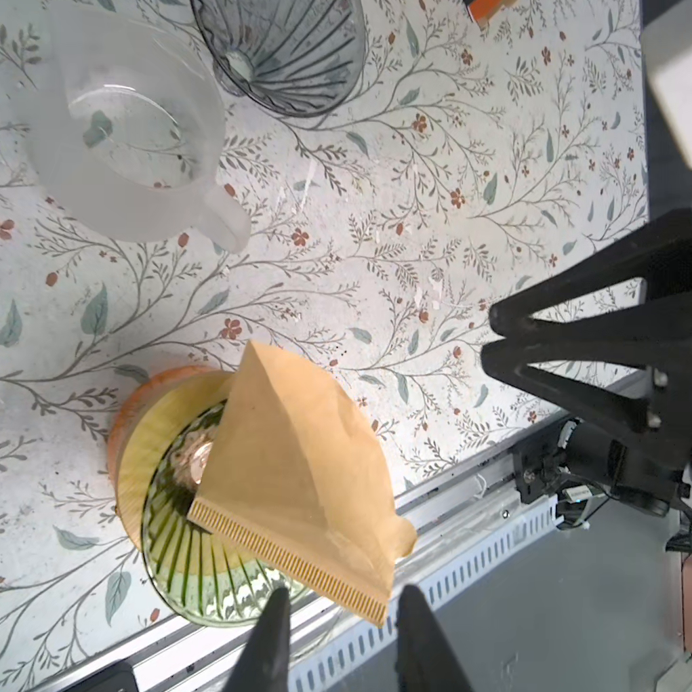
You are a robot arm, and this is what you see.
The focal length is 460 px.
1. I need the approach-axis distance from the fingertips to the brown paper coffee filter @ x=291, y=435. (in cm) A rough figure will do.
roughly 7 centimeters
2. Should the end effector go left or right so it's aligned with the brown paper coffee filter @ x=291, y=435?
left
